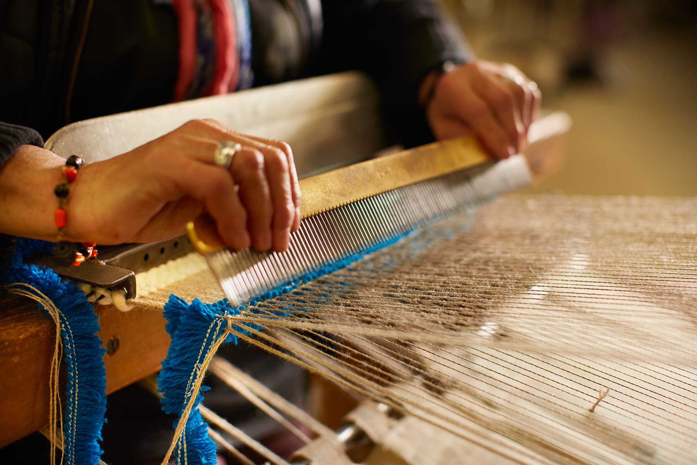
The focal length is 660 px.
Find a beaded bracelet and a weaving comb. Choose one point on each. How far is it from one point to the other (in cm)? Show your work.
Beaded bracelet: at (61, 219), depth ≈ 39.5 cm
Weaving comb: at (363, 212), depth ≈ 50.4 cm
Difference in the image plane ≈ 18.3 cm
Depth difference = 50.4 − 39.5 = 10.9 cm
Distance = √(difference in the image plane² + depth difference²) = √(18.3² + 10.9²) = 21.3 cm
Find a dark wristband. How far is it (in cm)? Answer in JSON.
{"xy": [437, 77], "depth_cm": 77.4}
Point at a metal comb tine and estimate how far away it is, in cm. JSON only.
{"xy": [338, 234], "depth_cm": 48.3}
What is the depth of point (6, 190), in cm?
40.1
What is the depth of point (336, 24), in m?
0.87
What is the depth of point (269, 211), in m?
0.40
